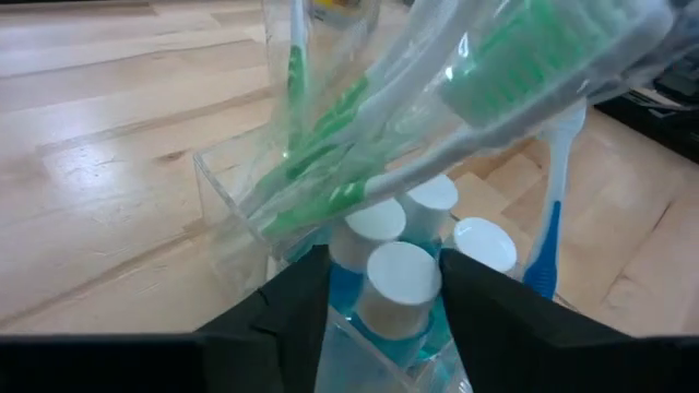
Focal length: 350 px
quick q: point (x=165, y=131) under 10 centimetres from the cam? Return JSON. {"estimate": false}
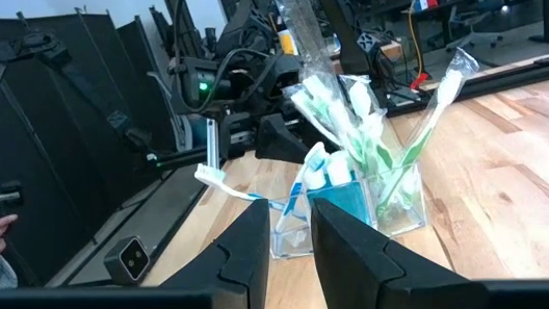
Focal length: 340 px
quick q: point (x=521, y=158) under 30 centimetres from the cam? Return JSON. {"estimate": false}
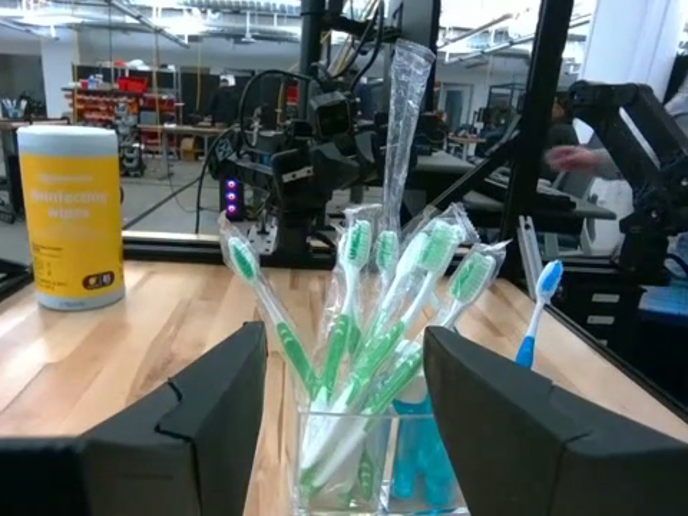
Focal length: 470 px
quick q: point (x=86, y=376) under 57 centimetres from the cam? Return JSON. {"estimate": true}
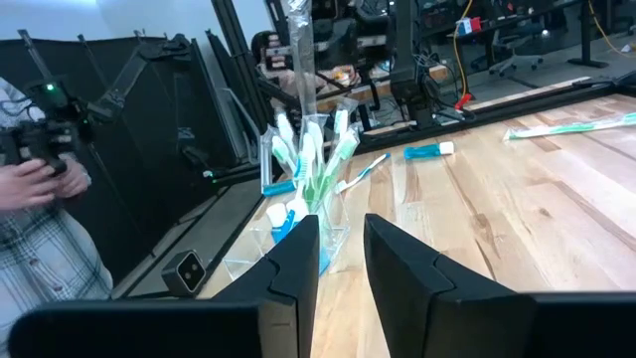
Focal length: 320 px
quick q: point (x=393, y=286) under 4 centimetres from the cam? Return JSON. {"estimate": false}
